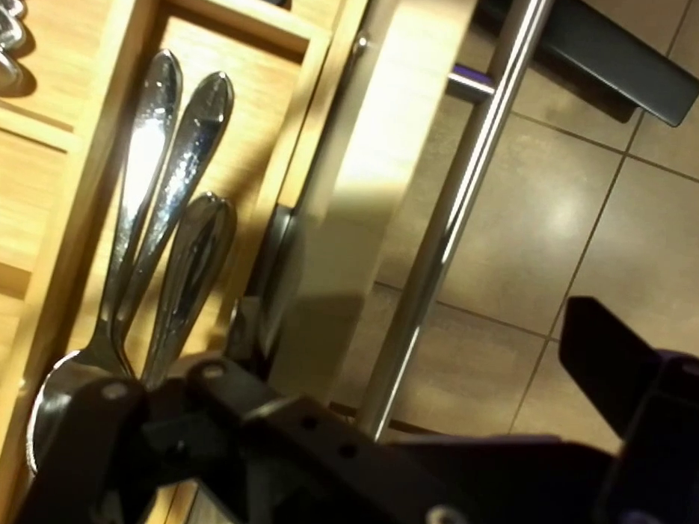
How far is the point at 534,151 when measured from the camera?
956mm

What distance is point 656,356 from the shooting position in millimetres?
131

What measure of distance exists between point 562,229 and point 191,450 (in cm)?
96.5

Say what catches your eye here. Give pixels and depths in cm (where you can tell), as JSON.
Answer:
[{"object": "handle", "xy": [444, 243]}, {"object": "floor", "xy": [521, 214], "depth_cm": 97.1}, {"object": "spoons", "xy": [142, 168], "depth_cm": 19.9}]

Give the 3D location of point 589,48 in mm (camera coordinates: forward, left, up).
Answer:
(859, -362, 325)

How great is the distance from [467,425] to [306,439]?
39.42 inches

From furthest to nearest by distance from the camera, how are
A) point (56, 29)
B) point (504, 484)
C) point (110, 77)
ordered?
point (56, 29), point (110, 77), point (504, 484)

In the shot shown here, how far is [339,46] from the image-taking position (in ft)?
0.602

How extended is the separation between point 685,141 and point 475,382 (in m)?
0.551

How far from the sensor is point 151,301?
0.712 ft

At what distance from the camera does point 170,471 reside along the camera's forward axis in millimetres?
112

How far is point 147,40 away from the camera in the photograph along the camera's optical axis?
0.194 m

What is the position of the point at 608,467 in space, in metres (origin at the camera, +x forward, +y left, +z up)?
(0.091, -0.041, -0.033)

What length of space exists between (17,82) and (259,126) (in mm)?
89

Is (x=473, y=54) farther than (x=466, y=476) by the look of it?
Yes

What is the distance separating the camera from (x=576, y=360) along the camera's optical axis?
0.157 metres

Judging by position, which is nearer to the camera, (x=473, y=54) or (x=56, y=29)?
(x=56, y=29)

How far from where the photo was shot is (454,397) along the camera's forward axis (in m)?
1.012
